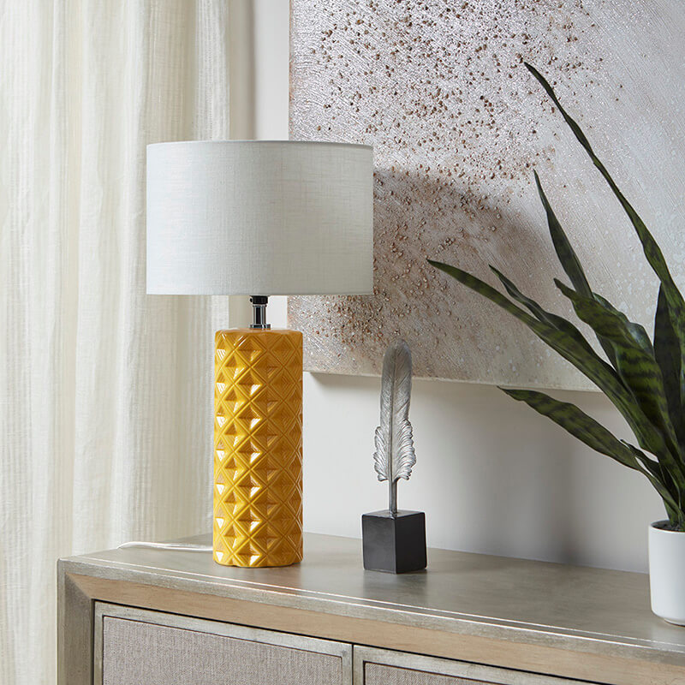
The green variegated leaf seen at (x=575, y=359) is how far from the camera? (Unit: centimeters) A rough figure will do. 184 cm
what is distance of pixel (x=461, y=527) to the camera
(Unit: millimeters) 2267 mm
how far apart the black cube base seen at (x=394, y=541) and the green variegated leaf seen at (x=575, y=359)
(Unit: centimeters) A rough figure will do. 38 cm
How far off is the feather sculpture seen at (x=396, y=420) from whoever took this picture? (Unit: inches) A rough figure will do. 83 in
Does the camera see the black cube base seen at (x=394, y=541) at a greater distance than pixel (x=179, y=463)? no
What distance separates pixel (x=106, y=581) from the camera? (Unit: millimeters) 2109 mm
